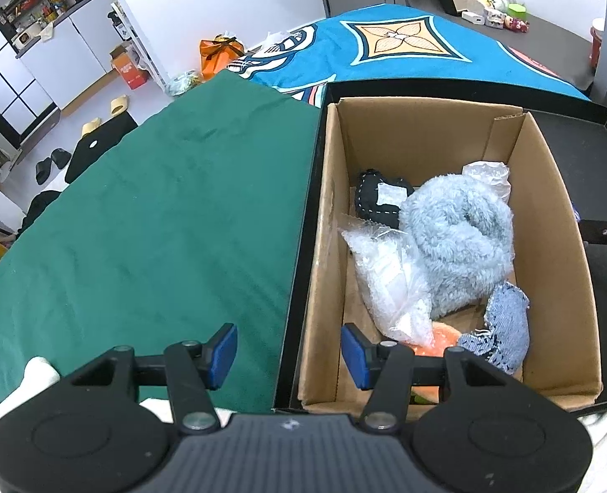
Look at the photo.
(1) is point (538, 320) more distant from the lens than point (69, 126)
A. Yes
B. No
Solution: B.
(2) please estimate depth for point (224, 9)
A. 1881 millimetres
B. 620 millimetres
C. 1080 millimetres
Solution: C.
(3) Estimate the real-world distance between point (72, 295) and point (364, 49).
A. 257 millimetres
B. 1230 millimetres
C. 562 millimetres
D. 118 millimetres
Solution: C.
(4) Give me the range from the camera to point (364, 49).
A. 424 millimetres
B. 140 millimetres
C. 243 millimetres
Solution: A.
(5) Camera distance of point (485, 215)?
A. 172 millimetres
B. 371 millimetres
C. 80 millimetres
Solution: A.
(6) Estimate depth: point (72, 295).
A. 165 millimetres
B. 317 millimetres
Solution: B.
